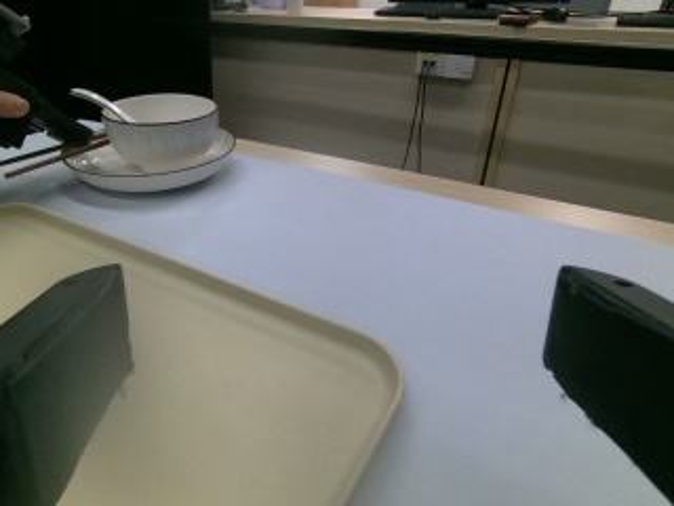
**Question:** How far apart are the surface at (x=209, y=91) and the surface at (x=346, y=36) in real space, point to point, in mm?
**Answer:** 472

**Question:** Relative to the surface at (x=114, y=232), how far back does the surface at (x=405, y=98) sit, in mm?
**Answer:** 1105

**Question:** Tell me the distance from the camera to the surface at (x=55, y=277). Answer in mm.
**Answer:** 305

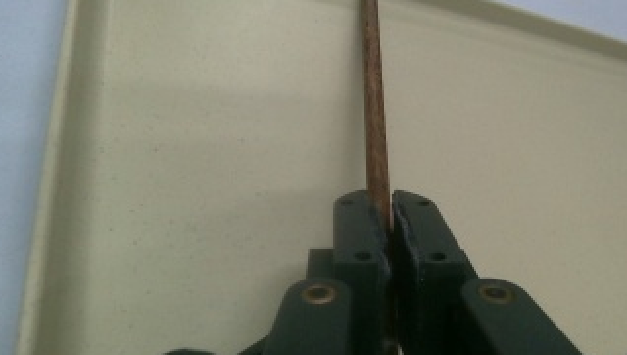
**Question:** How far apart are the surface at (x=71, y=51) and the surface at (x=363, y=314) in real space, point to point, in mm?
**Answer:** 105

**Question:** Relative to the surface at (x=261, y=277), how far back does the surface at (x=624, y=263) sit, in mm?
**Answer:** 60

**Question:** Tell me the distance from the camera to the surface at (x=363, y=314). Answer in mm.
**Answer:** 74

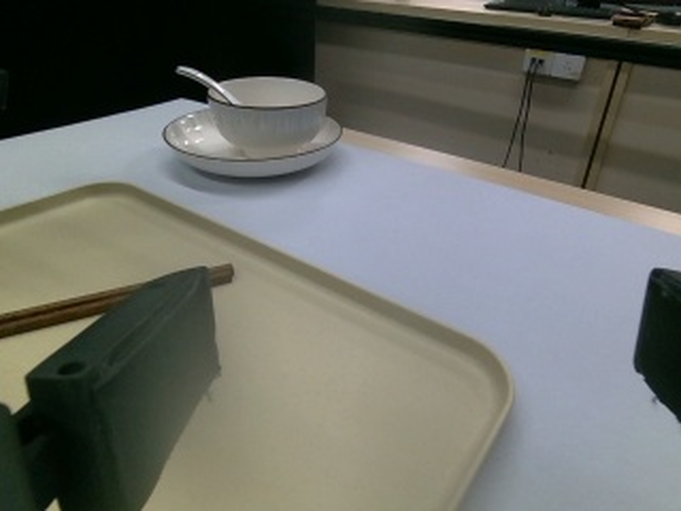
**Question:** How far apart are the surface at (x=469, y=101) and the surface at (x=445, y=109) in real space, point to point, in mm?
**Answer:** 88

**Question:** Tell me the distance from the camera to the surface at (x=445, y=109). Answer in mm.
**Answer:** 1531

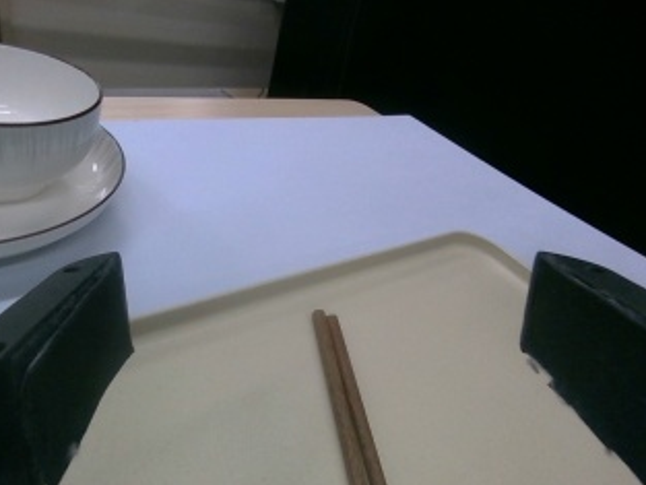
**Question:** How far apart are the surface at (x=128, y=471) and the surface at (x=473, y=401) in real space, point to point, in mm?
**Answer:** 179

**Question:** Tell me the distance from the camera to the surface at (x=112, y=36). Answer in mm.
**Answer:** 1307

